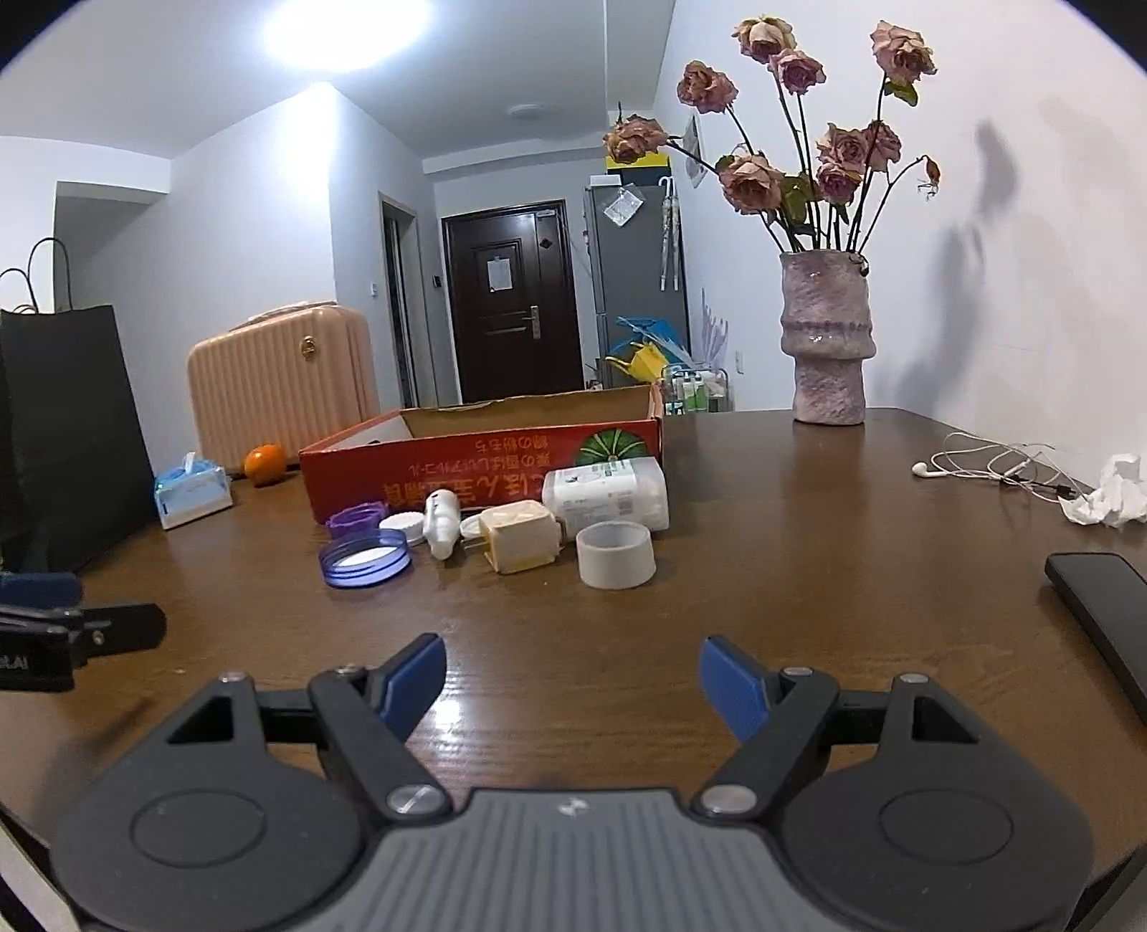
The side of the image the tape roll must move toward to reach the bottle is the left.
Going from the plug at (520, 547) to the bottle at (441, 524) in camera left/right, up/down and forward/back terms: 59 mm left, 14 mm up and 34 mm forward.
